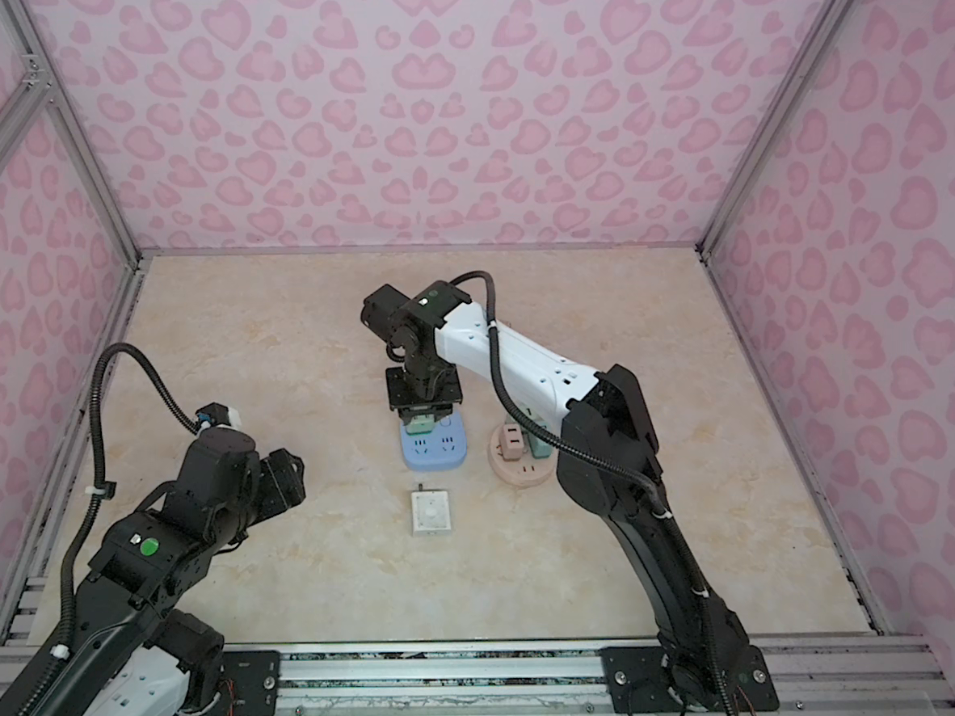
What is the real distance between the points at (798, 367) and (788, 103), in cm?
43.7
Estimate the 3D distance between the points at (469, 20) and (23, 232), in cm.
75.9
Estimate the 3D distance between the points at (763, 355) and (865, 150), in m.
0.395
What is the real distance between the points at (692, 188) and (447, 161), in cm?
48.1
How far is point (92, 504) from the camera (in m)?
0.600
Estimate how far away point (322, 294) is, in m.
1.165
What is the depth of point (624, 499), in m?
0.588
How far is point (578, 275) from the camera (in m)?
1.193
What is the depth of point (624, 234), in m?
1.248
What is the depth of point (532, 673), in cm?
76.6
